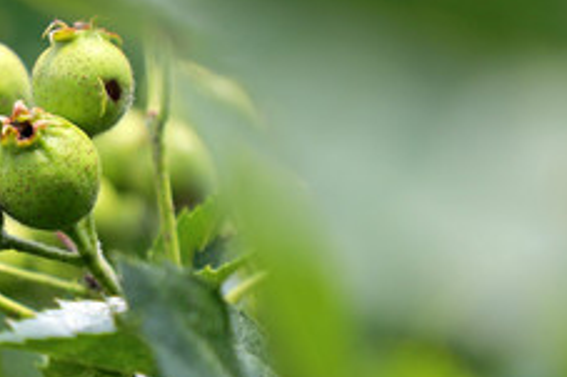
What would a ruler say the fruit stem @ (158,146) is, lengthwise (inches)? Tell me briefly. Answer: around 1 inch
